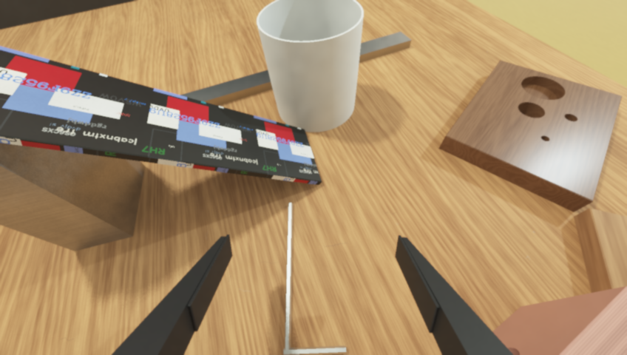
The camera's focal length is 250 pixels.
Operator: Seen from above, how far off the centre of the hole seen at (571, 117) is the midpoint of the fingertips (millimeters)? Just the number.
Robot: 212
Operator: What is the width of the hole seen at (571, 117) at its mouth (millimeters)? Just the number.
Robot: 8
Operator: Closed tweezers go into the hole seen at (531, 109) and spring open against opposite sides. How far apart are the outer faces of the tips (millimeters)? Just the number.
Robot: 18
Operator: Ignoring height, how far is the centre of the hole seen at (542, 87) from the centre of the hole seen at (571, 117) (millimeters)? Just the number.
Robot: 35
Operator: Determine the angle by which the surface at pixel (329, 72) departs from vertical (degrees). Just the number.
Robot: 0
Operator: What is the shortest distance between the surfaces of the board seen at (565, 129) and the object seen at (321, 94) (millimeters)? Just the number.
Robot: 76
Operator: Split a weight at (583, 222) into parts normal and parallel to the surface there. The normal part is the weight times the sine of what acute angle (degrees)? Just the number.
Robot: 0
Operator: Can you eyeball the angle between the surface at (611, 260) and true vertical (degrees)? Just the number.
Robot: 90
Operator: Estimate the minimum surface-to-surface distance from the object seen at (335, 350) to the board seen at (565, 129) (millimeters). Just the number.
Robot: 120
